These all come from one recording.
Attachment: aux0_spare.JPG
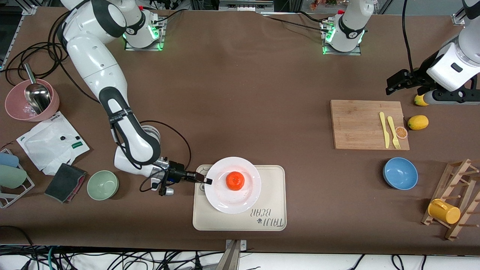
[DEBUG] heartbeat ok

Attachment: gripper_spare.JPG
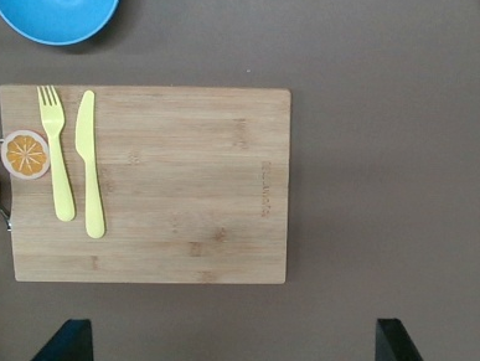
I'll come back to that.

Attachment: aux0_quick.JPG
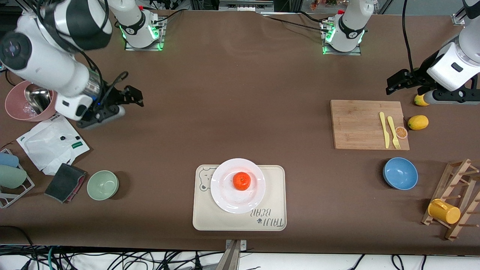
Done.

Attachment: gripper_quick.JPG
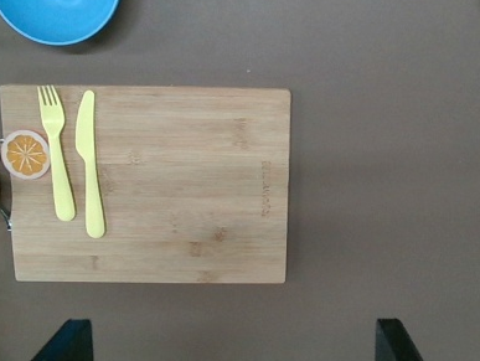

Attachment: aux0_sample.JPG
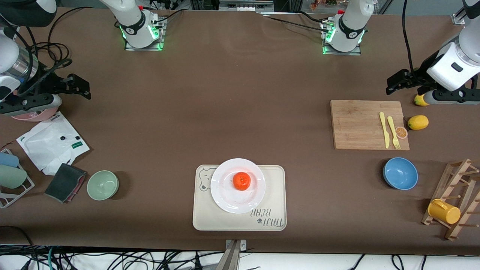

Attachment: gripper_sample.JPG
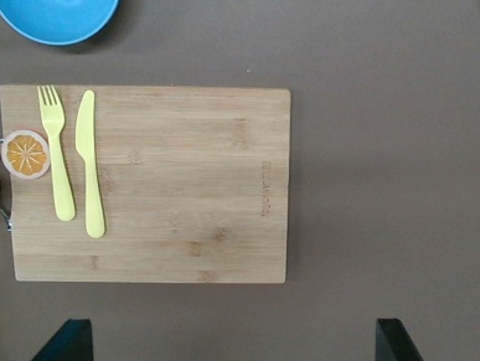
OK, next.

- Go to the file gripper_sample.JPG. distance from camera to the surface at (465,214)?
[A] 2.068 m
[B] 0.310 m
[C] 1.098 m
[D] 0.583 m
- [D] 0.583 m
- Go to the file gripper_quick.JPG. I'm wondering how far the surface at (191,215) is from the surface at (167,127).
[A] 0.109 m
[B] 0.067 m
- [A] 0.109 m
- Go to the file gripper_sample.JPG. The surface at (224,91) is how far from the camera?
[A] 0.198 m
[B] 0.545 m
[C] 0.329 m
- [B] 0.545 m
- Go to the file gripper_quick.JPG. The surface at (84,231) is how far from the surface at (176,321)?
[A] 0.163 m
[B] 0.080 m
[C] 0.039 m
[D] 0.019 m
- [A] 0.163 m
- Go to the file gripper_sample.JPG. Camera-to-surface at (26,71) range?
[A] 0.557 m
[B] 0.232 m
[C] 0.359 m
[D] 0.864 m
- [A] 0.557 m
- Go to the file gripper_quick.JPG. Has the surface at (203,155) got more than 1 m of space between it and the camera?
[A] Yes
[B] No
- [B] No
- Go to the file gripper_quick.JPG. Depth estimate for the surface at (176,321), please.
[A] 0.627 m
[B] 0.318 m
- [A] 0.627 m
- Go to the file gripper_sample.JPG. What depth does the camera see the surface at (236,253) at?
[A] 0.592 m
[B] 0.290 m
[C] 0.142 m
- [A] 0.592 m
